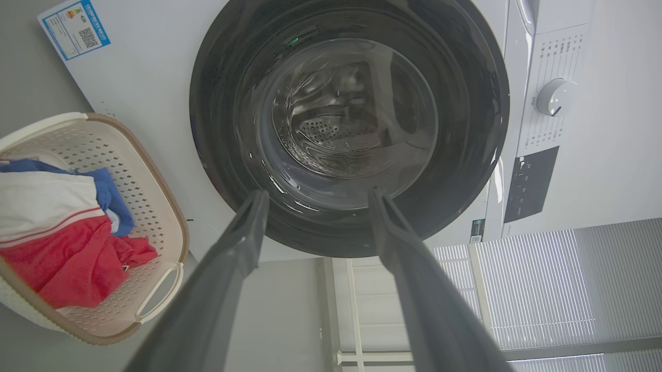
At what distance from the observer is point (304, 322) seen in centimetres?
144.5

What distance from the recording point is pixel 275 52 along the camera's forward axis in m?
0.367

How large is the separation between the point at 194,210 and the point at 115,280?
21.0cm

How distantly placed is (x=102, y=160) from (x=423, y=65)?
54.3 centimetres

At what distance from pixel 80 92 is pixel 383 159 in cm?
59.1

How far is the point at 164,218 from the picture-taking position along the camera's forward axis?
0.486 m

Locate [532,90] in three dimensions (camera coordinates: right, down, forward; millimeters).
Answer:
(328, -141, 395)

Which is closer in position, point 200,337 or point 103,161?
point 200,337

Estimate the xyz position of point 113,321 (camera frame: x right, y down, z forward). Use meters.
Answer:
(-0.320, 0.213, 0.360)

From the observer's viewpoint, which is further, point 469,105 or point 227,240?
point 469,105

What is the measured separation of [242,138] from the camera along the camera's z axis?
428 millimetres

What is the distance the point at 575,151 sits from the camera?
1.521 feet

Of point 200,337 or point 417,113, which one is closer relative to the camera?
point 200,337

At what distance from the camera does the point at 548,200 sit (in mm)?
522

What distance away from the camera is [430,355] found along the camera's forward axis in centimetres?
5.4

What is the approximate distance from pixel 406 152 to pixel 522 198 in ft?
0.888

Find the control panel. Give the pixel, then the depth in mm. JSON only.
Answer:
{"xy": [538, 144], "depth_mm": 449}

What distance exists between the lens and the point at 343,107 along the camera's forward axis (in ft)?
1.511
